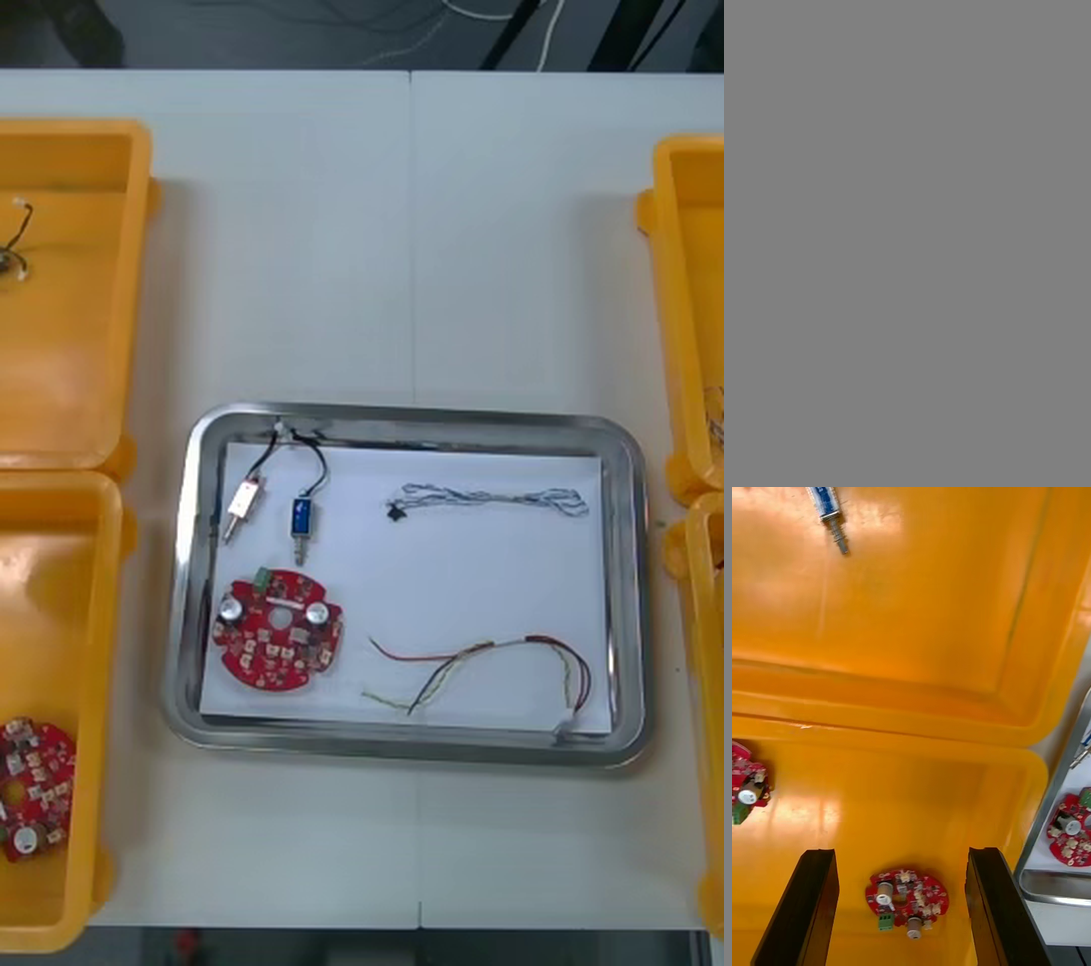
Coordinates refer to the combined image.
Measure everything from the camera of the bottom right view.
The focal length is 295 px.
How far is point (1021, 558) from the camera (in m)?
0.22
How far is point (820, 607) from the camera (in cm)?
22.4
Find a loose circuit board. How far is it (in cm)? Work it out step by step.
Position in the image: (908, 902)
Endpoints: (866, 890), (944, 913)
Size in pixels = sqrt((944 - 866)**2 + (913 - 890)**2) = 81 px
Physical size ~ 9.0 cm
Distance from the camera = focal length * physical size / size in pixels = 295 * 9.0 / 81 = 32.8 cm
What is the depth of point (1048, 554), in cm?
20.6
